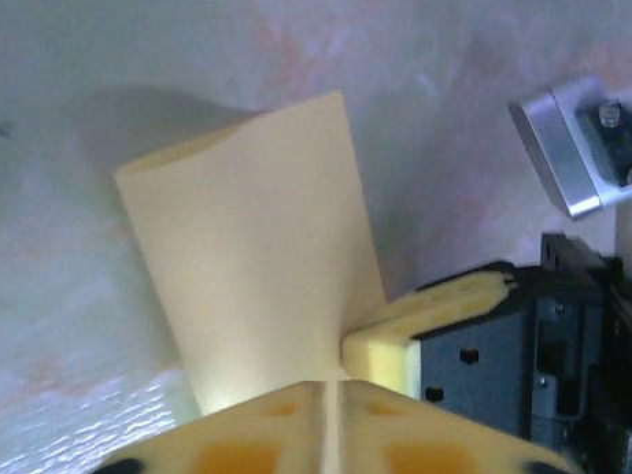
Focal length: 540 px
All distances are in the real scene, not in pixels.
What is the distance between the spot at column 125, row 382 and the spot at column 465, row 59, measured point to point?
~7.3 in
Find the depth of the spot at column 617, row 182.
~5.8 in
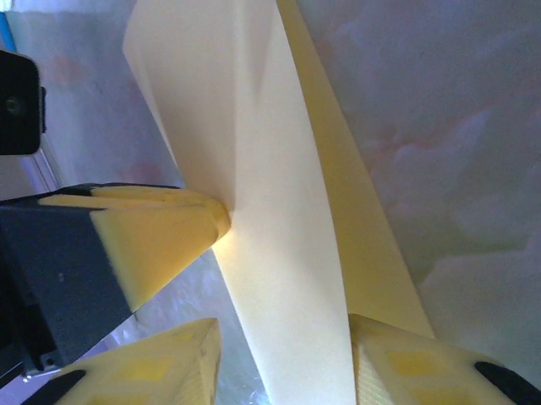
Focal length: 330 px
What is the distance between the spot at column 257, row 242 and the spot at column 152, row 59, measured point to point?
~3.7 in
Find the depth of the spot at column 185, row 373.
~2.5 in
